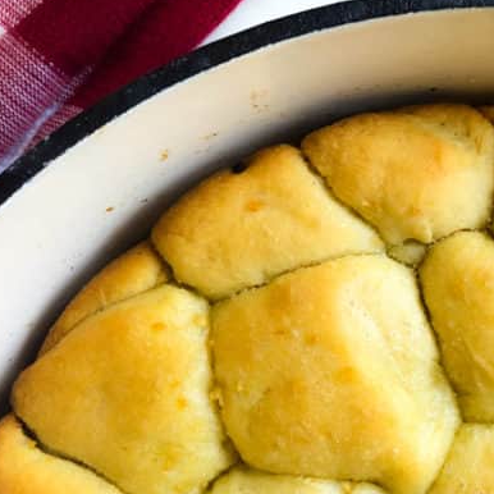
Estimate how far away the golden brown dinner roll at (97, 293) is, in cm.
32.5
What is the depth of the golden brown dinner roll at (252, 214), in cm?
31.7
